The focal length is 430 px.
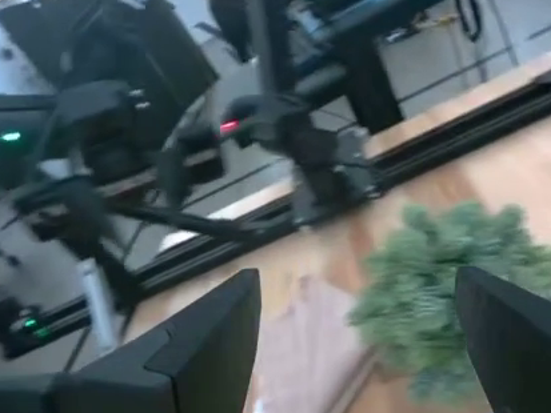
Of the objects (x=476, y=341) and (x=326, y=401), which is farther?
(x=326, y=401)

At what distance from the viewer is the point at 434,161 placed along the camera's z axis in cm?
57.9

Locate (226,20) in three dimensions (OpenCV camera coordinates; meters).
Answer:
(-0.455, -1.757, 4.152)

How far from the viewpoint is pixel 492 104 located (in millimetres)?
598

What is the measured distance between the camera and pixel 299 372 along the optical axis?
40.9 cm

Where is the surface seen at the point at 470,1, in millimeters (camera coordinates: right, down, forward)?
(567, -597, 1207)

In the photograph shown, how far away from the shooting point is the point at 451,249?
26.7 centimetres

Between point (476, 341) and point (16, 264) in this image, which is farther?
point (16, 264)

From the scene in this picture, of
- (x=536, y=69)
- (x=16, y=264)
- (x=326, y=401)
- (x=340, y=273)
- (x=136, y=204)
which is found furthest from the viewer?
(x=16, y=264)

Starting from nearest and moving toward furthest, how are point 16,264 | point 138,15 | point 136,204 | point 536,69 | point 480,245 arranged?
point 480,245, point 136,204, point 138,15, point 536,69, point 16,264

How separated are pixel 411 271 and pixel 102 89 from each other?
293mm

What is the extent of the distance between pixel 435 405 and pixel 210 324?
325mm

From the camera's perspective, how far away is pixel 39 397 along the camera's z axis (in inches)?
1.46

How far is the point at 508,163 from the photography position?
1.667 ft

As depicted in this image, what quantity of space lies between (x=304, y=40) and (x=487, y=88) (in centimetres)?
52.2

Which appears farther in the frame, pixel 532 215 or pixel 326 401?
pixel 532 215

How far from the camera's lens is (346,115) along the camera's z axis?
976mm

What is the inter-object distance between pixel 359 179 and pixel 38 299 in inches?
130.76

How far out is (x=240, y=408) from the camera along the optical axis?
89 millimetres

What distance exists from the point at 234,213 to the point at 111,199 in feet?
1.24

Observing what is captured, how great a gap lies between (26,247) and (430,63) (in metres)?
4.04

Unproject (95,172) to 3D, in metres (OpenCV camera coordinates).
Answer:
(-0.158, -0.030, 0.400)

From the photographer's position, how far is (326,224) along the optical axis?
615 millimetres
